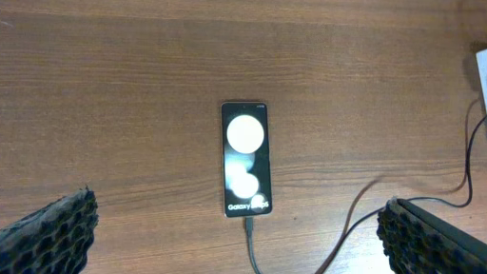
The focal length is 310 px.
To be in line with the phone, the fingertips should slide 0.4 centimetres right.
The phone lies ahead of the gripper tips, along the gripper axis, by 28.1 centimetres.
